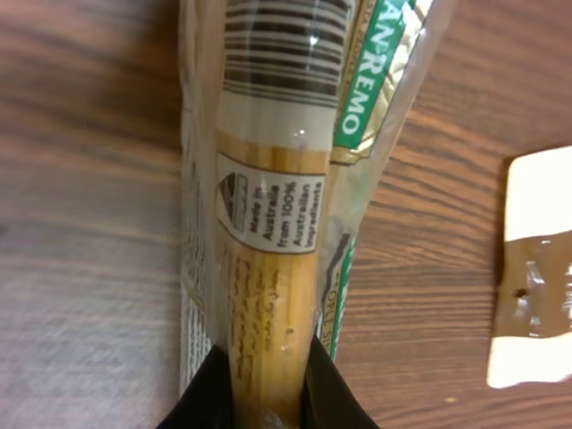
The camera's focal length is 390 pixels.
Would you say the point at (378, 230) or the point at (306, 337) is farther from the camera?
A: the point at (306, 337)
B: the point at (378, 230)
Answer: B
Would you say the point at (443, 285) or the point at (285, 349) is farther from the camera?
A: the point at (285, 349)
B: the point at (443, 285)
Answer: B
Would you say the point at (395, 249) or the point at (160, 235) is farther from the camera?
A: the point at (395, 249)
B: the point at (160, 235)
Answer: A
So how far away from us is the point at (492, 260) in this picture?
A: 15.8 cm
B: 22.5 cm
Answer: B
